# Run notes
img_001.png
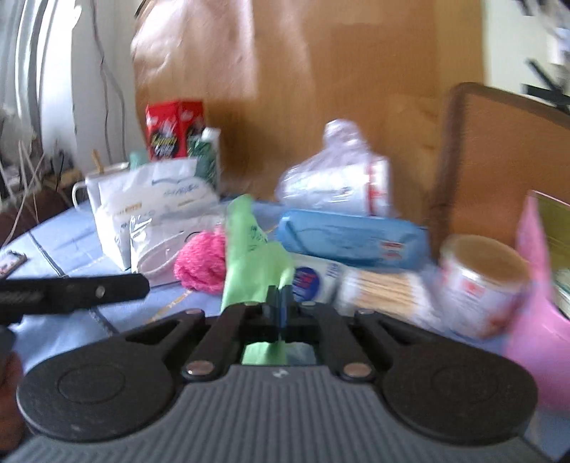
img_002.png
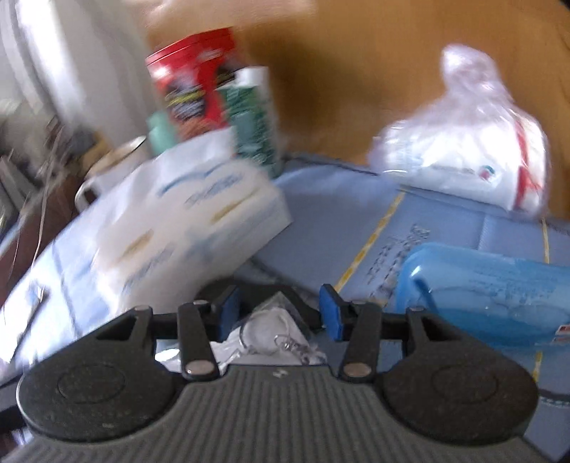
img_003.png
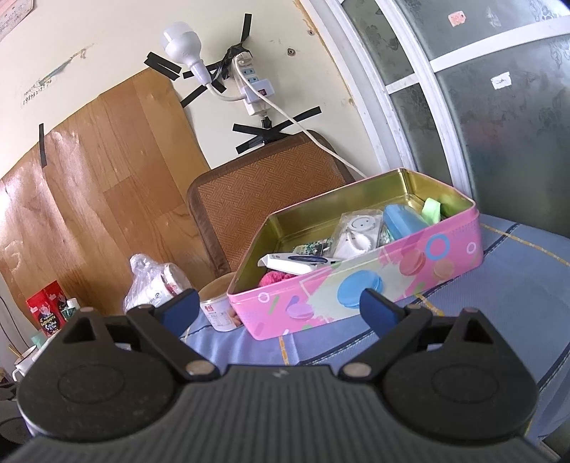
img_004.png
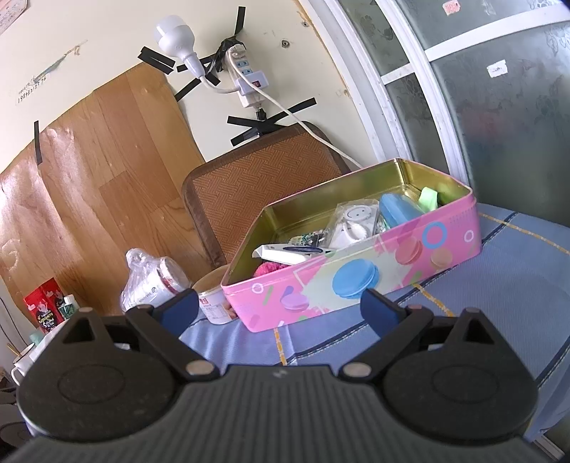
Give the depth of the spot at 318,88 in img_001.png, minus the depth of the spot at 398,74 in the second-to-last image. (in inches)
-3.1 in

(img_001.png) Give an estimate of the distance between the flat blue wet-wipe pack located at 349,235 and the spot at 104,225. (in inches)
roughly 10.7 in

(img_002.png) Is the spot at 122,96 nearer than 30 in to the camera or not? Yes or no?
yes

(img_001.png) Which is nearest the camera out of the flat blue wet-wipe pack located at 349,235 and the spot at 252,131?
the flat blue wet-wipe pack located at 349,235

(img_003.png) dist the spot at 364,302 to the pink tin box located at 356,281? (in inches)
roughly 5.5 in

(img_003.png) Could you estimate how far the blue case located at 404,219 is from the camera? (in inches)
roughly 12.6 in

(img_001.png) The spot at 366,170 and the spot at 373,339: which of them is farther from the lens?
the spot at 366,170

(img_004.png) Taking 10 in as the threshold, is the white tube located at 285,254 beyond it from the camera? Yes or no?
yes

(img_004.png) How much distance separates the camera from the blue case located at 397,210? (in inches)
roughly 12.4 in

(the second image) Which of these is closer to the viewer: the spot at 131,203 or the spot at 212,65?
the spot at 131,203

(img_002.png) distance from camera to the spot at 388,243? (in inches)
roughly 8.1 in

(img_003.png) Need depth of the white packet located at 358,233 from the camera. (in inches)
roughly 15.0 in

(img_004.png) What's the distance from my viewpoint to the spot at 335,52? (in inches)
roughly 22.0 in

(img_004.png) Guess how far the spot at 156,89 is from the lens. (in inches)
roughly 20.2 in

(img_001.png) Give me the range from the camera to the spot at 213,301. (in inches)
roughly 8.8 in

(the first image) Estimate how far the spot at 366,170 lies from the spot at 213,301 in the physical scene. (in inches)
roughly 10.1 in

